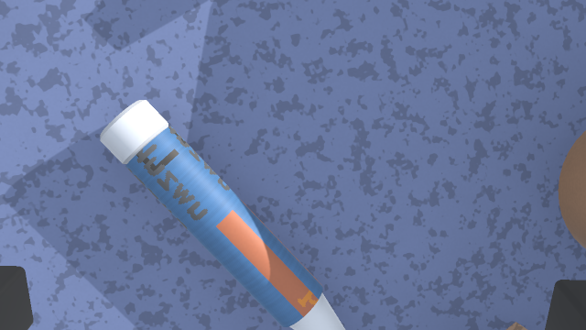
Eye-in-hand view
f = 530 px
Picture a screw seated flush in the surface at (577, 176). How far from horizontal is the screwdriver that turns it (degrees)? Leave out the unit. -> 7
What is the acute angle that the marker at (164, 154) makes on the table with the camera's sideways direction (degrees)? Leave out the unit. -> 47
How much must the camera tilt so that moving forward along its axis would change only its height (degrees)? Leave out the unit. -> 8
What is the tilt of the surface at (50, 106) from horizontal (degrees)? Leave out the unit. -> 0
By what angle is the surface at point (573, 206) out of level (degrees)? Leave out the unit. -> 83
